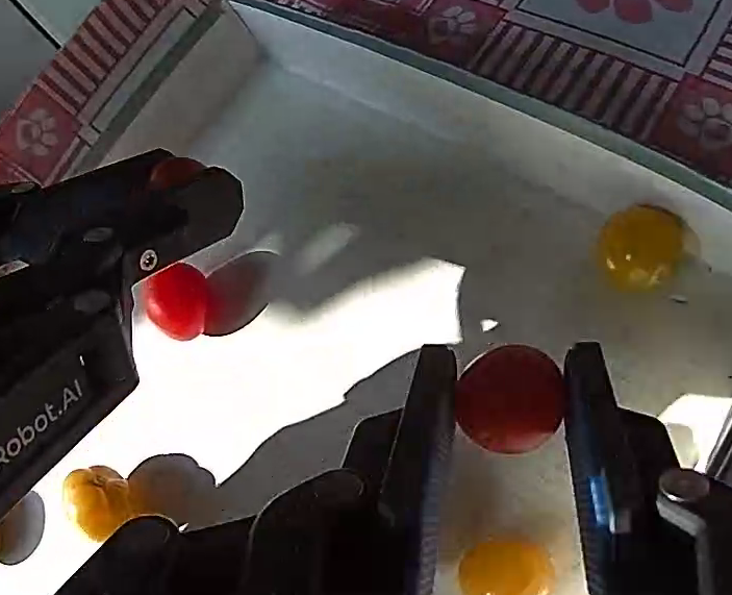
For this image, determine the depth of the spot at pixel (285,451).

roughly 7.0 in

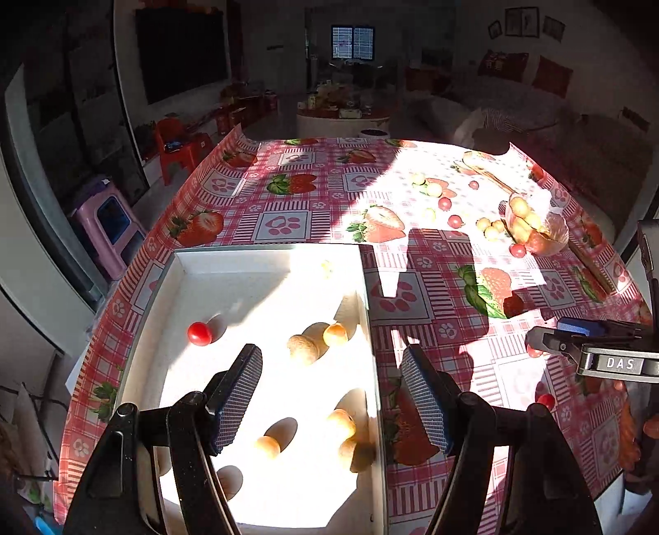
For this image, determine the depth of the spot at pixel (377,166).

roughly 18.6 in

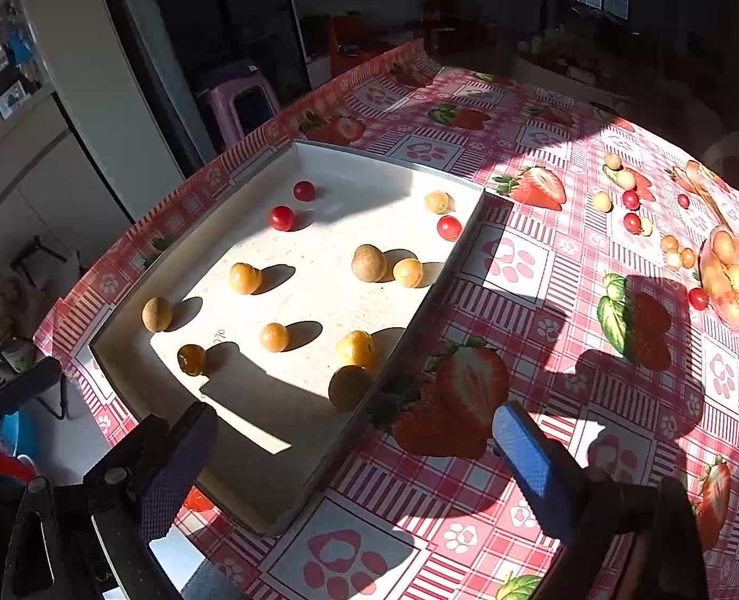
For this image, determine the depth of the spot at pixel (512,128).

roughly 15.1 in

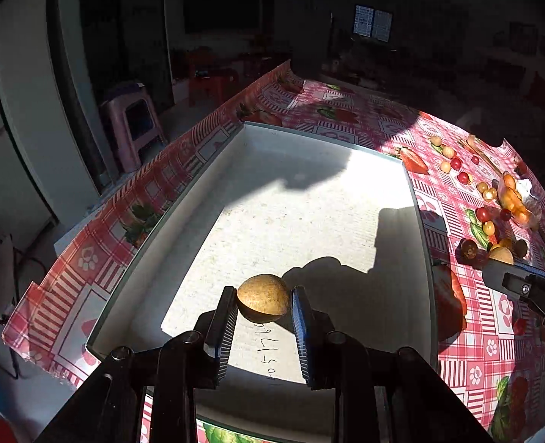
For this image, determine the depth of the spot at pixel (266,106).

roughly 15.9 in

